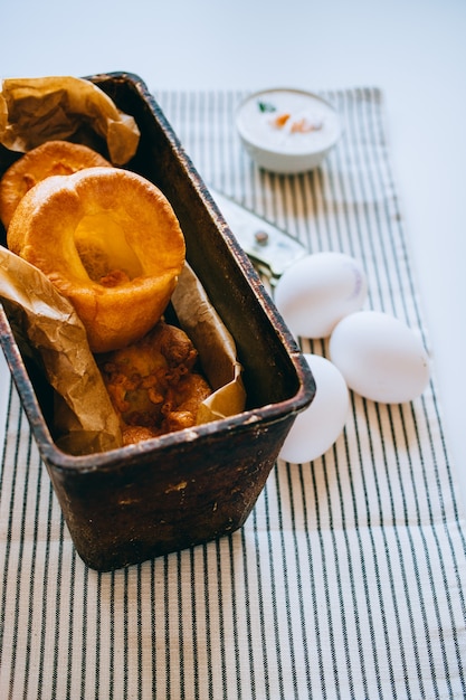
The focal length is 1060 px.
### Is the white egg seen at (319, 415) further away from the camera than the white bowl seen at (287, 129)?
No

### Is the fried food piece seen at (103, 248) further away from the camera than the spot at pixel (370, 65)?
No

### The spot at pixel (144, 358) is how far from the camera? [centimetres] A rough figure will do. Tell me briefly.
That's 52 cm.

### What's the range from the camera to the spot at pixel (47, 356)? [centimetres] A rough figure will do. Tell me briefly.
Its depth is about 48 cm.

